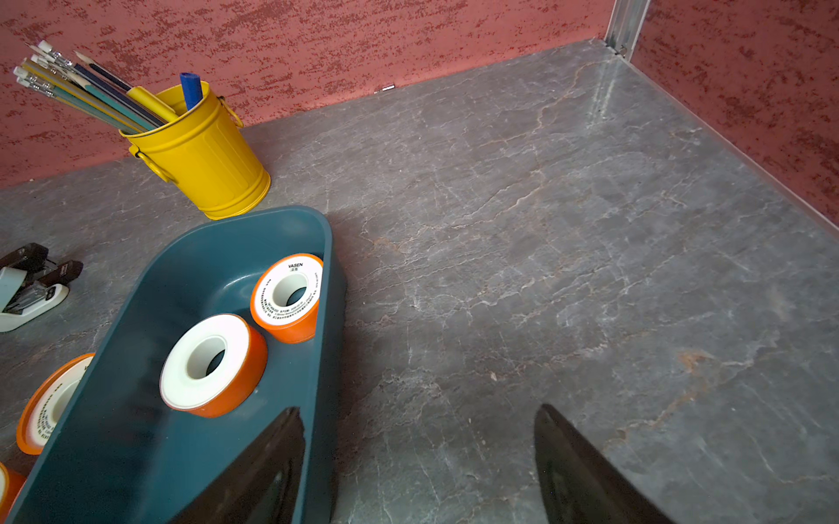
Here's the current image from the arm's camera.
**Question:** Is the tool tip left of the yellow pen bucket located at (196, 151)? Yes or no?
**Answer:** no

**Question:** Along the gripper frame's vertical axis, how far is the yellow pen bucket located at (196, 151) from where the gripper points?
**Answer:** 4.3 centimeters up

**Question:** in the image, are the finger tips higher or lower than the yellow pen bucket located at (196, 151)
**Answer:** lower

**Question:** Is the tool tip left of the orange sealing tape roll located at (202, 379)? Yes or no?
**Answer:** no

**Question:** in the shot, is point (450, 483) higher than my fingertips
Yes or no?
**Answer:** no

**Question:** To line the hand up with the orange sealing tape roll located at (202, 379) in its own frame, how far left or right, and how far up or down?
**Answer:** 15.8 centimeters to the left, then 8.5 centimeters down

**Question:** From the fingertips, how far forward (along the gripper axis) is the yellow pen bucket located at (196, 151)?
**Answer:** 25.2 centimeters

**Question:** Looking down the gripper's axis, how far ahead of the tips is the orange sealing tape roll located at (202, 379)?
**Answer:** 9.3 centimeters

